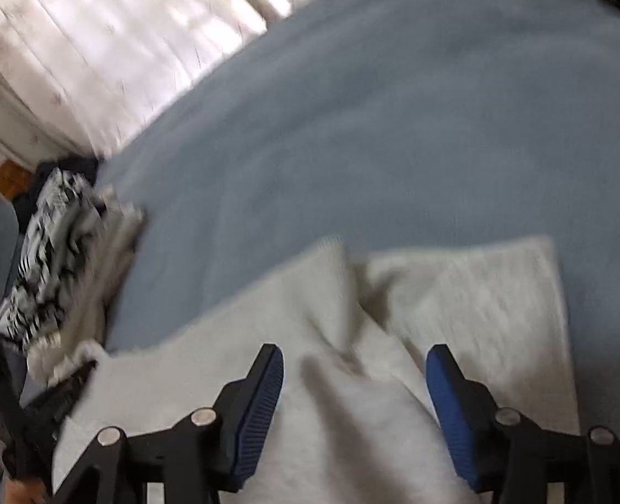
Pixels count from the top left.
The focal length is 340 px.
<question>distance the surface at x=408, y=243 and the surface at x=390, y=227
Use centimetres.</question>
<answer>They're about 2.1 cm apart.</answer>
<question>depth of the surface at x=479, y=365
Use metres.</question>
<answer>Roughly 0.116 m.</answer>
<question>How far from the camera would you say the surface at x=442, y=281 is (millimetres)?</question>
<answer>148 mm from the camera.</answer>
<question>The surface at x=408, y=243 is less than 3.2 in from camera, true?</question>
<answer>No.</answer>
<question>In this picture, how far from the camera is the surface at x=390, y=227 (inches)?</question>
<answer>Depth: 8.3 in.</answer>
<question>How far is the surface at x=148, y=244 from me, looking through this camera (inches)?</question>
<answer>Somewhere near 17.9 in.</answer>
